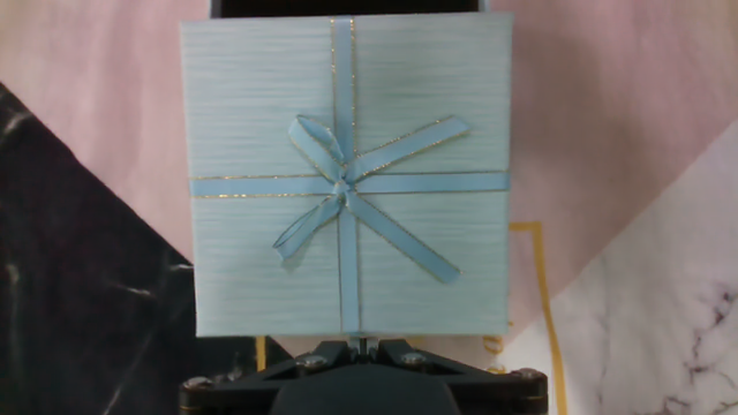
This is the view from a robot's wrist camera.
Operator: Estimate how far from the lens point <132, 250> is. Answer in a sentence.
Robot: That's 12.6 in.
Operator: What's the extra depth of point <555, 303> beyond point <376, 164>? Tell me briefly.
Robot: Around 2.7 in deeper.
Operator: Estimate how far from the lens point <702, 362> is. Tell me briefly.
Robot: Estimated at 11.8 in.
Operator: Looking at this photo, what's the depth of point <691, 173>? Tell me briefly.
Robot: Depth: 12.6 in.
